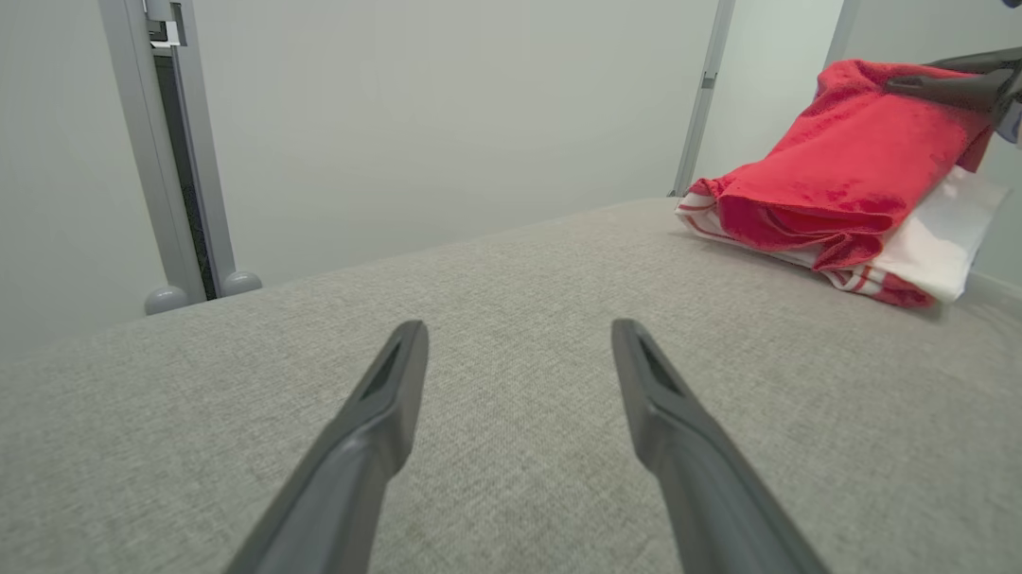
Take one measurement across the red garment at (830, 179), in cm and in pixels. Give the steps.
Physical size ≈ 18.7 cm
Opposite edges: (753, 247), (955, 72)
Apparent size = √((955 - 753)² + (247 - 72)²) = 267 px
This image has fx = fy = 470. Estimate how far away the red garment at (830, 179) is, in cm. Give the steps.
Distance from the camera = focal length × physical size / apparent size = 470 × 18.7 / 267 = 32.9 cm
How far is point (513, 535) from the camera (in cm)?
12.0
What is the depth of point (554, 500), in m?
0.13
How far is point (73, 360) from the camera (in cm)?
18.0
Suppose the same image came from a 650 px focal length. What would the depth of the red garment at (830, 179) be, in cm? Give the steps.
Distance from the camera = focal length × physical size / apparent size = 650 × 18.7 / 267 = 45.5 cm
